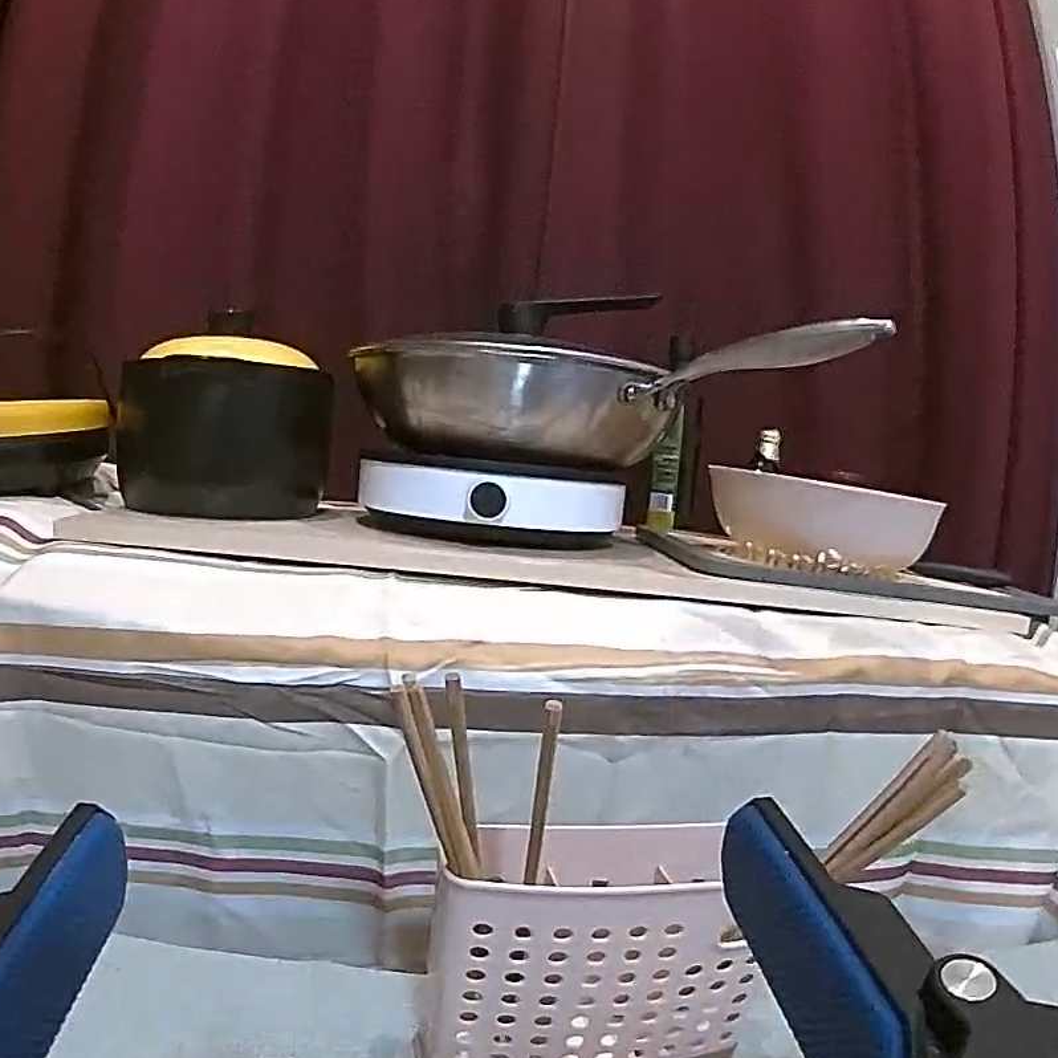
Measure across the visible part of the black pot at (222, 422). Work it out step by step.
Actual size: about 21.1 cm
Edge pixels: (117, 420), (330, 434)
Apparent size = sqrt((330 - 117)^2 + (434 - 420)^2) = 213 px
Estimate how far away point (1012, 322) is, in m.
0.843
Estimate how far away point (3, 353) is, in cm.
102.2
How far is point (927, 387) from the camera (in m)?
1.002
